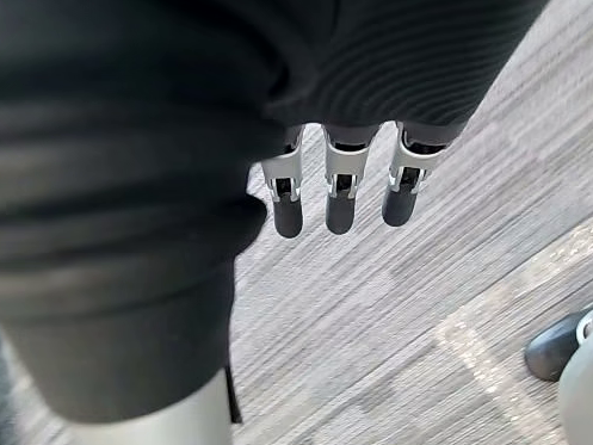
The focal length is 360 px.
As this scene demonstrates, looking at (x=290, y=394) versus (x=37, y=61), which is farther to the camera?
(x=290, y=394)

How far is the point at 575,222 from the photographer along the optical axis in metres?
0.49

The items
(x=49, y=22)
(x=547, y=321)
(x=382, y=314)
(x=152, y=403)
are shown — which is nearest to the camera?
(x=49, y=22)

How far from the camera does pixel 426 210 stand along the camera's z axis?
0.59m

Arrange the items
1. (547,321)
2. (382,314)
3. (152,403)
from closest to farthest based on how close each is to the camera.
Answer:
(152,403) < (547,321) < (382,314)

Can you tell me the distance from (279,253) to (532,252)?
43.6cm

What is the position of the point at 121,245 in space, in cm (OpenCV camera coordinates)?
(-2.3, 0.3, 5.0)

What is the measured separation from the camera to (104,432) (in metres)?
0.06

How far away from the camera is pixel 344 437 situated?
592 mm

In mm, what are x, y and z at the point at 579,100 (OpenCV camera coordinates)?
(415, -179, 516)

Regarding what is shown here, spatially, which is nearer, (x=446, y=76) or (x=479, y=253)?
(x=446, y=76)

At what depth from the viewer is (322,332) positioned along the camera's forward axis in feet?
2.12

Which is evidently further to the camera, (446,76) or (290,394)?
(290,394)

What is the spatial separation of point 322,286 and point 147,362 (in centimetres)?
61.4

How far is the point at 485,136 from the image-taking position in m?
0.57

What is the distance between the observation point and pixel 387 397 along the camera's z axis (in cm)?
57.0

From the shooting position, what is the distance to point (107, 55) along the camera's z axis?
0.04 m

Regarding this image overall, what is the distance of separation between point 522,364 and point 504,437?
0.352ft

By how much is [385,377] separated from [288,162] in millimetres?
549

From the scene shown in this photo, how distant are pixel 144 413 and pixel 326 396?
0.63m

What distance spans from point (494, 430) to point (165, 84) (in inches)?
24.55

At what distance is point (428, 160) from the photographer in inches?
4.90

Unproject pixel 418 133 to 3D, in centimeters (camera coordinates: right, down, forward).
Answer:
(3.4, -2.4, 9.9)
